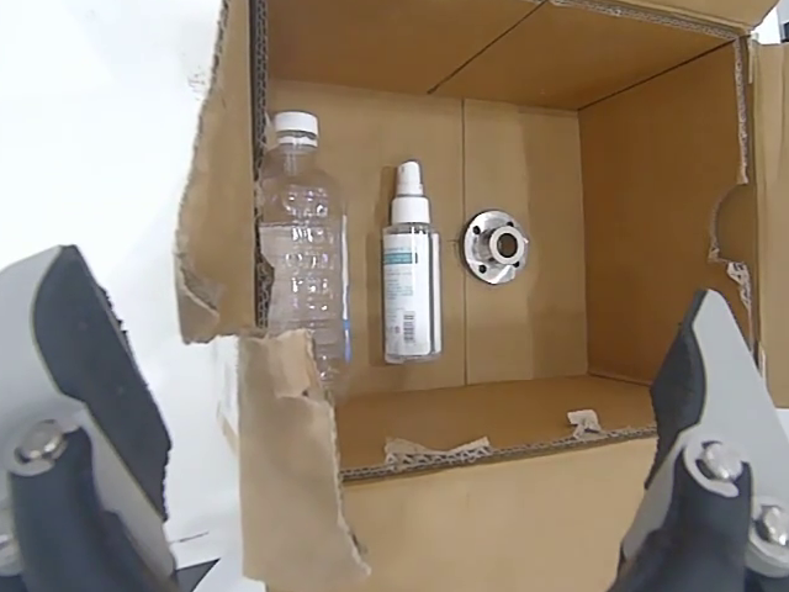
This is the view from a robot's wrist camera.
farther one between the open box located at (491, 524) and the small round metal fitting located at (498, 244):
small round metal fitting
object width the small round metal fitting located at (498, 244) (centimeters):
5.3
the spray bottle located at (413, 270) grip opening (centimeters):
4.1
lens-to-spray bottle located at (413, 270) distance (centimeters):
40.2
